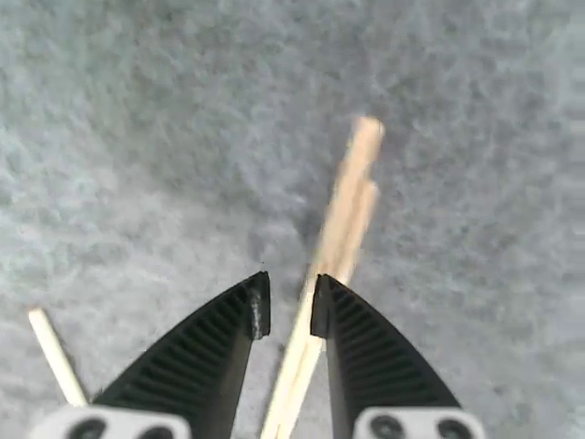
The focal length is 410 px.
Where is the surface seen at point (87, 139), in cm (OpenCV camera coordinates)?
(-5.4, -2.0, 11.2)

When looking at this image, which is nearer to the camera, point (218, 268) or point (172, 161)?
point (172, 161)

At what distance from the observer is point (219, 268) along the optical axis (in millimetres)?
136

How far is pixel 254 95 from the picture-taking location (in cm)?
10.6

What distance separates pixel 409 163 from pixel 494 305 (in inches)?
2.59

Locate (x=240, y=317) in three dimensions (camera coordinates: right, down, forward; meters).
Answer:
(-0.012, 0.027, 0.107)

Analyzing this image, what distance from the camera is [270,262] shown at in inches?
5.29

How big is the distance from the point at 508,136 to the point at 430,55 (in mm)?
32

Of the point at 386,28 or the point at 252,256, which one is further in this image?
the point at 252,256

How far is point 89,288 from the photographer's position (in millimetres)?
141

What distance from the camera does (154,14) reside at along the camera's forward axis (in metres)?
0.10

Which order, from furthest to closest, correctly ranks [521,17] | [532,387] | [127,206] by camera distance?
[532,387], [127,206], [521,17]

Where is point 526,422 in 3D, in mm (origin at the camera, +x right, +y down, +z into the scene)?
(105, 92, 183)

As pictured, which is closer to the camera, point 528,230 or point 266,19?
point 266,19

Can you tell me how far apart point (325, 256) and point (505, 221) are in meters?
0.06

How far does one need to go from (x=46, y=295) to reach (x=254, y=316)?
7.9cm

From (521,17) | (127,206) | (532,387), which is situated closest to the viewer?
(521,17)

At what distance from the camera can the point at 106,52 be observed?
0.329 feet

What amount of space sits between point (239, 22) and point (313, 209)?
0.05 meters

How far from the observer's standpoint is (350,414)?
0.257 feet

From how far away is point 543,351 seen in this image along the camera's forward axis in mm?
157

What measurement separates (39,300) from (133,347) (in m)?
0.04

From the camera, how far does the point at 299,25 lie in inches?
3.81
